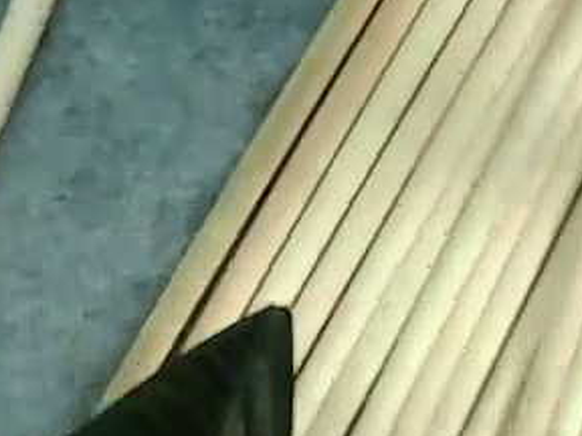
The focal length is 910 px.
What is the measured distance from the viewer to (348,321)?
0.526 ft

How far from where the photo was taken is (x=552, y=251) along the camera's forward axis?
16.2 cm

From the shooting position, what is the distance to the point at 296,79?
155 mm

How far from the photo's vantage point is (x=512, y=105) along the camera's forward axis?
6.20 inches

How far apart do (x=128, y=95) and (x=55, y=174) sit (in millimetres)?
18

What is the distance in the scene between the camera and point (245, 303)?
159mm

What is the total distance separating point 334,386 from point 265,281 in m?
0.023

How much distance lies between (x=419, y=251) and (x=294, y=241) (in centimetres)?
2.2

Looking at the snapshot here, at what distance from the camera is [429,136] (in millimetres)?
157

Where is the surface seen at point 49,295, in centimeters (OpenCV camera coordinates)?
(-4.2, 1.3, 16.2)

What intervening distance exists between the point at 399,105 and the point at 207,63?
3.4 centimetres

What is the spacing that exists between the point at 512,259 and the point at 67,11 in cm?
8.8

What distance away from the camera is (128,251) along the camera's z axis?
0.162 m

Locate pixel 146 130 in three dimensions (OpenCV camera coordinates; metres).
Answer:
(-0.025, -0.015, 0.158)

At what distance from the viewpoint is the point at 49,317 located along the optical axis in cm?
16.3

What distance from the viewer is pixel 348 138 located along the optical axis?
0.156 metres

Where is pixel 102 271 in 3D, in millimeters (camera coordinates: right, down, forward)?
(-33, 9, 162)
